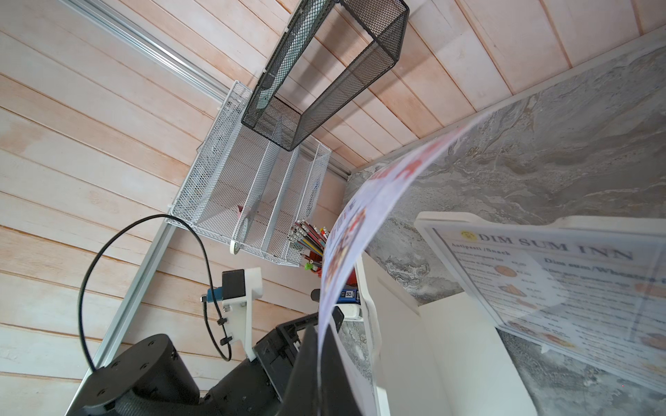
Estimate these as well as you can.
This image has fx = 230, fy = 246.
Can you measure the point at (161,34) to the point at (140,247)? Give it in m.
0.489 m
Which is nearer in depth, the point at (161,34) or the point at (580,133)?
the point at (580,133)
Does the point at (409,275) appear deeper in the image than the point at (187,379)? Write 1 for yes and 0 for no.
1
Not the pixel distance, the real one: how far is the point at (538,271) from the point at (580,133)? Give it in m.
0.281 m
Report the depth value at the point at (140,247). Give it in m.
0.536 m
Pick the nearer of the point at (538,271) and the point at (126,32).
the point at (538,271)
